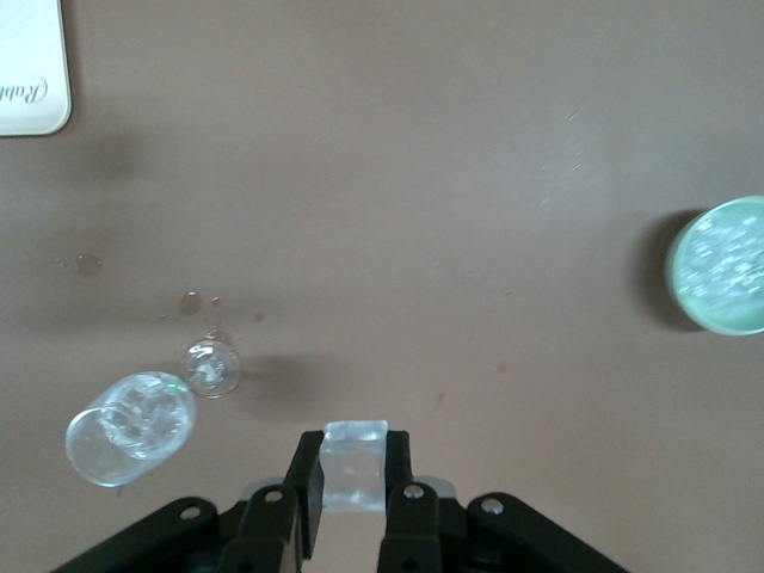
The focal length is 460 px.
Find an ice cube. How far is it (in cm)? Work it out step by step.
Pixel: (356, 466)
Endpoints: (351, 512), (353, 420)
Apparent size = √((353 − 351)² + (512 − 420)²) = 92 px
Physical size ≈ 3.1 cm
Depth = focal length × physical size ÷ apparent size = 460 × 3.1 ÷ 92 = 15.5 cm
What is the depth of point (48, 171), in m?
0.515
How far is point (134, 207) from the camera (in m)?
0.517
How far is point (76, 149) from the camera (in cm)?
51.1
